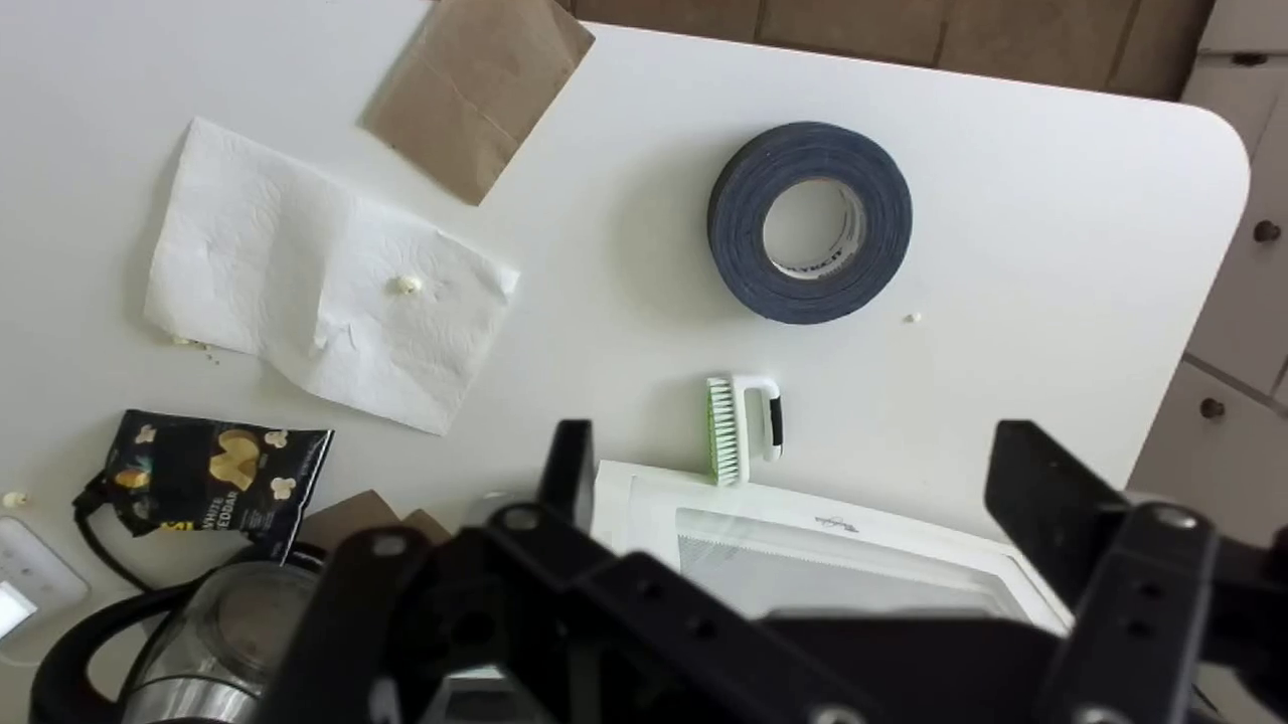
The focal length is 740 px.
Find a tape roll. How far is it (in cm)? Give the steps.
Location: (809, 220)
Edge pixels: (707, 222), (911, 222)
Size in the image = 911 - 707 = 204 px
Actual size ≈ 15.9 cm
Depth = focal length × actual size / size in the image = 740 × 15.9 / 204 = 57.7 cm
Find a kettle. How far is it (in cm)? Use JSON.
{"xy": [216, 643], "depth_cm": 60.7}
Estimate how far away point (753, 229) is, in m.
0.582
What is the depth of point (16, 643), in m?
0.761
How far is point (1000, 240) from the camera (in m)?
0.615
